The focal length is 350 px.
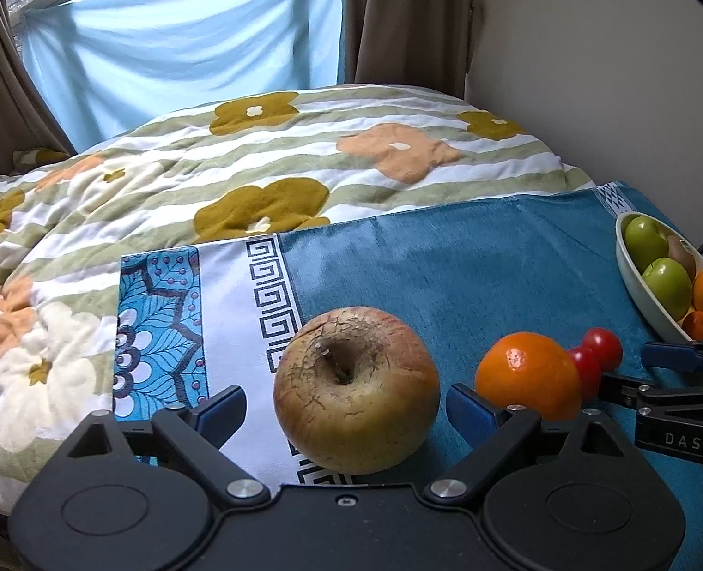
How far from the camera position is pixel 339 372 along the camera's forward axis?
0.132 metres

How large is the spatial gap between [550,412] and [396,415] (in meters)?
0.077

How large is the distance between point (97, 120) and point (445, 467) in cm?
160.3

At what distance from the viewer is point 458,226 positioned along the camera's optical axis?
0.945 ft

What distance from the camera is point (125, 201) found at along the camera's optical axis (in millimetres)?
640

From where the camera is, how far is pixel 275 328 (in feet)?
0.695

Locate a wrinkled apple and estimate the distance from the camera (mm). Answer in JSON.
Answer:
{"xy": [355, 391], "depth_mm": 124}

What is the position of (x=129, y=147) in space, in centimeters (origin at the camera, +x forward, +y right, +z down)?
(80.0, -64.5, -42.0)

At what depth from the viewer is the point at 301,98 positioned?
969 millimetres

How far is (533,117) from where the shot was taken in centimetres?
103.2

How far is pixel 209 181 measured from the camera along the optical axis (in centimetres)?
69.4

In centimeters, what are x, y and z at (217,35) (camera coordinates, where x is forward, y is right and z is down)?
(101.6, -51.7, -99.8)

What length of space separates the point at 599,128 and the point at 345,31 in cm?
100.6

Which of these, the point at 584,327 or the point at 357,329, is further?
the point at 584,327

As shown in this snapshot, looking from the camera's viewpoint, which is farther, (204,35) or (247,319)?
(204,35)

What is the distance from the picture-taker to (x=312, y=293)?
232 mm

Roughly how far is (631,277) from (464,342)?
0.580ft

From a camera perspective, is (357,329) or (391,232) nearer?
(357,329)
